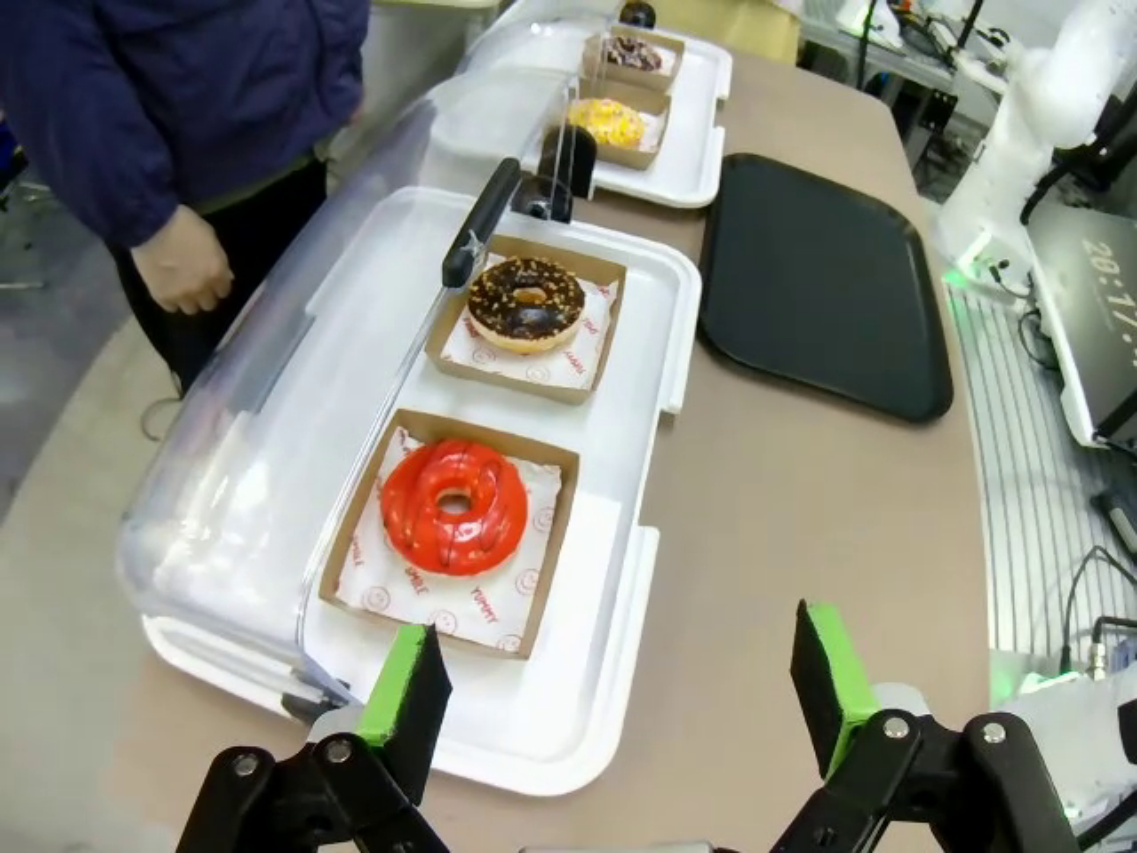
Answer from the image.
Planning a pinch grasp: is the red-glazed donut at (468, 542) narrower than the 70 millimeters finger gap?
No

How wide is the chocolate donut at (526, 301) where the fingers would close on it? (in millimeters)
Approximately 91 millimeters

Farther one, the red-glazed donut at (468, 542) or the chocolate donut at (526, 301)?
The chocolate donut

Tell me how far into the scene the white tray at (535, 724) sits, measured from the camera. (in millimeters)
Approximately 354 millimeters

